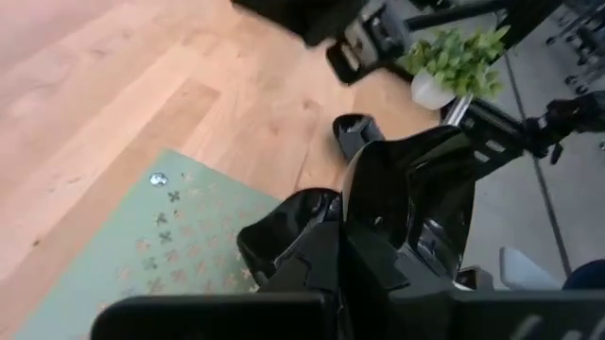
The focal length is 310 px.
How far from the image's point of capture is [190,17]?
477 mm

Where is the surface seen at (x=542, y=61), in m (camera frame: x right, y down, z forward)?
(3.100, -1.455, 3.954)

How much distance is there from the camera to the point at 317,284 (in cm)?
6.1

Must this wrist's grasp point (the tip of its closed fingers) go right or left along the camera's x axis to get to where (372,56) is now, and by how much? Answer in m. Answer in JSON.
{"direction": "right", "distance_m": 0.036}

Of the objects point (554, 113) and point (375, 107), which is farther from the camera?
point (554, 113)

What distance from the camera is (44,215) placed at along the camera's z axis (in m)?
0.27

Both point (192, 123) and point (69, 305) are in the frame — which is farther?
point (192, 123)

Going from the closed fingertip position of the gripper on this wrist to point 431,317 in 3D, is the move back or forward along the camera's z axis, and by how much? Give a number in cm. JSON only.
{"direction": "back", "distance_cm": 6.9}

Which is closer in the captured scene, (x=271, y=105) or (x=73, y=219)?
(x=73, y=219)

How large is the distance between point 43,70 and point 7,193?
0.15m

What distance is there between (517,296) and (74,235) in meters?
0.33

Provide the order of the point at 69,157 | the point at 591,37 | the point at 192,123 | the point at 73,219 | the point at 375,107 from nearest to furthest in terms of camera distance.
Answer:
the point at 73,219, the point at 69,157, the point at 192,123, the point at 375,107, the point at 591,37

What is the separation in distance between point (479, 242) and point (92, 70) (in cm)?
199.1

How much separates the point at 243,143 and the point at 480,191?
6.928 ft

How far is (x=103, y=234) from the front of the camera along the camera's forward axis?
155 millimetres

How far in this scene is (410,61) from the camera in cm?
57.2

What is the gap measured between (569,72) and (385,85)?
199.49 inches

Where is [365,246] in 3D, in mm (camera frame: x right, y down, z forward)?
(16, 19, 80)

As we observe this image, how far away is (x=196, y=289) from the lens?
15.8cm

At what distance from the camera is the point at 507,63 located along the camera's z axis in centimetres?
343.0

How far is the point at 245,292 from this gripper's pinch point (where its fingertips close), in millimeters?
86

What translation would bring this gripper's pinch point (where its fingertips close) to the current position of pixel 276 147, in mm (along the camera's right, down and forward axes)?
(-48, -53, 299)

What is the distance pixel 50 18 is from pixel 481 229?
6.908 feet

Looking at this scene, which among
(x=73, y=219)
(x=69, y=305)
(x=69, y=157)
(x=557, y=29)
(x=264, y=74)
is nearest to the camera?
(x=69, y=305)

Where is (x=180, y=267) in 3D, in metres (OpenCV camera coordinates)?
(-0.066, 0.050, 0.161)

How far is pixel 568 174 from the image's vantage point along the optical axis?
8.874 ft

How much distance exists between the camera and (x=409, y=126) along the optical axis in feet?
1.83
